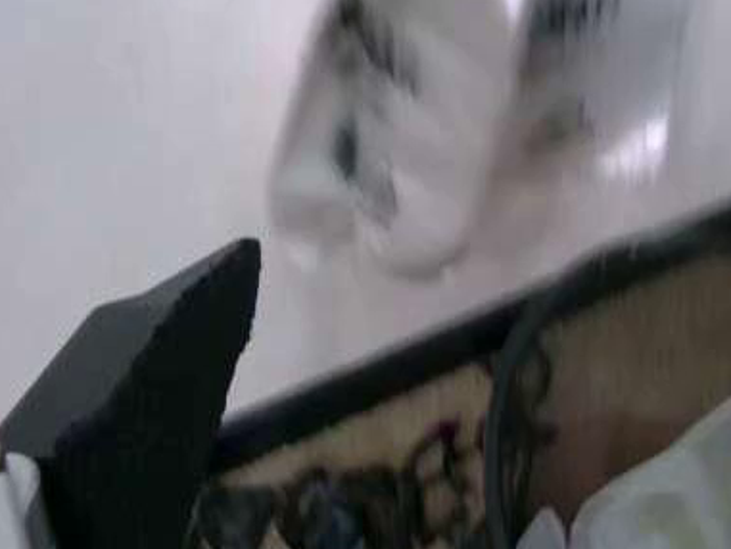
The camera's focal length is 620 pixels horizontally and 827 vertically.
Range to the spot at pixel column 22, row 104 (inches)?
14.9 inches

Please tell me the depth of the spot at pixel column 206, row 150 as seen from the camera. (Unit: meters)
0.426 meters

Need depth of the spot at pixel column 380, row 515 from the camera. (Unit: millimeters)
541 millimeters

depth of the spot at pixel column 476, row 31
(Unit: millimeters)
336 millimeters

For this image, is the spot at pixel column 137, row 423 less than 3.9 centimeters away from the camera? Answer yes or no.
no

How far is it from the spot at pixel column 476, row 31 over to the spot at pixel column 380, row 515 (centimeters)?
33.1 centimeters

